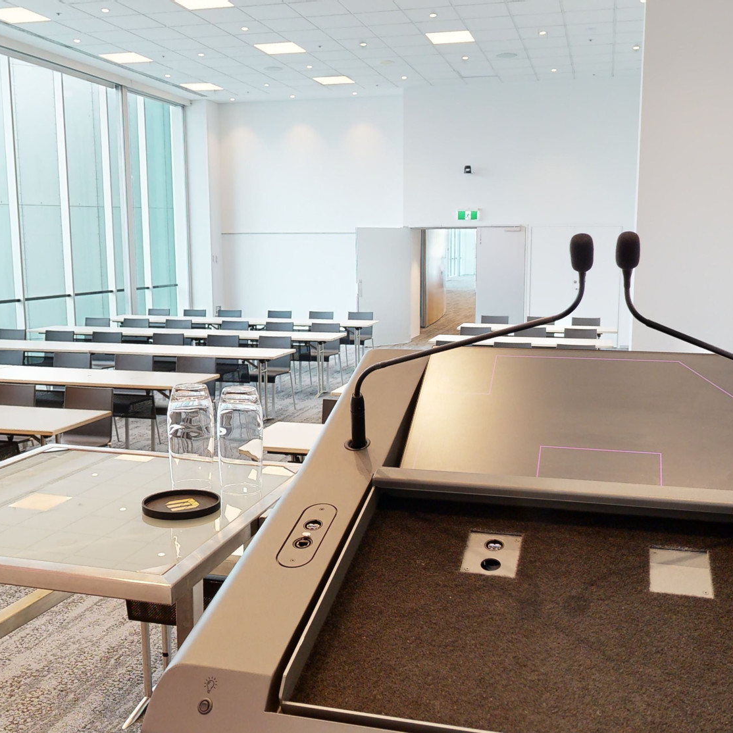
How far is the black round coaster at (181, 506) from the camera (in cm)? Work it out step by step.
Edge pixels: (142, 504), (220, 504)
Physical size across the line of sight ≈ 18.6 cm
Size in the image = 220 - 142 = 78 px
Focal length ≈ 780 px
Distance = focal length * physical size / size in the image = 780 * 18.6 / 78 = 186.0 cm
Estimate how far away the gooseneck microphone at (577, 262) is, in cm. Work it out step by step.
Edge pixels: (351, 418), (593, 259)
Physical size across the line of sight ≈ 37.6 cm
Size in the image = sqrt((593 - 351)^2 + (418 - 259)^2) = 290 px
Distance = focal length * physical size / size in the image = 780 * 37.6 / 290 = 101.1 cm
